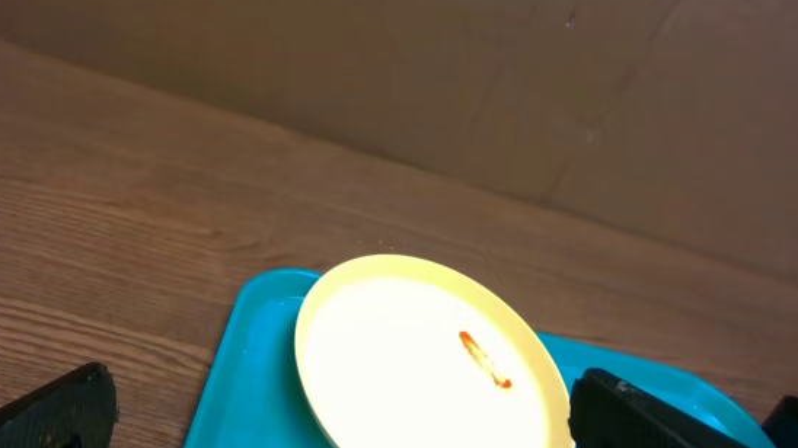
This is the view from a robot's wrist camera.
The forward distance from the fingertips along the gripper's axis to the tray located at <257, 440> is 10.5 cm.
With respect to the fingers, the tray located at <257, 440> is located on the left.
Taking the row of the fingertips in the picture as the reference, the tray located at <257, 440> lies below it.
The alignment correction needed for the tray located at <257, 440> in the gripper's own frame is 4.6 cm to the left and 14.4 cm down.
